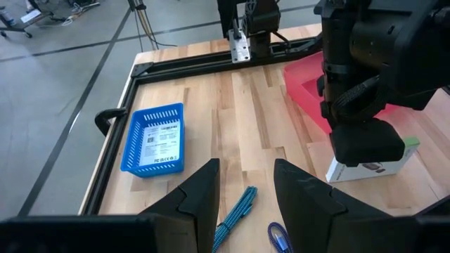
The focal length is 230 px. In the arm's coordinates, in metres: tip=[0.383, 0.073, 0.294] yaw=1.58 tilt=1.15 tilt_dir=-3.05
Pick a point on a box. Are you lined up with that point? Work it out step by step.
Box: at (341, 173)
Where the gripper would land if lowered straight down: below the image
Offset right in the image ≈ 0.136 m
Offset up in the image ≈ 0.153 m
Image right, in the arm's axes = (cos(yaw), sin(yaw)) = (cos(1.58), sin(1.58)) = (-0.009, 1.000)
Image up, in the arm's axes = (-sin(yaw), cos(yaw)) = (-1.000, -0.009)
Move = offset right × image right + offset up × image up = 0.136 × (-0.009, 1.000) + 0.153 × (-1.000, -0.009) = (-0.154, 0.135) m
Goal = tip + move = (0.383, 0.073) + (-0.154, 0.135) = (0.229, 0.208) m
Distance to move = √((-0.154)² + 0.135²) = 0.205 m
Lined up (within 0.02 m)? 0.205 ≥ 0.02, so no
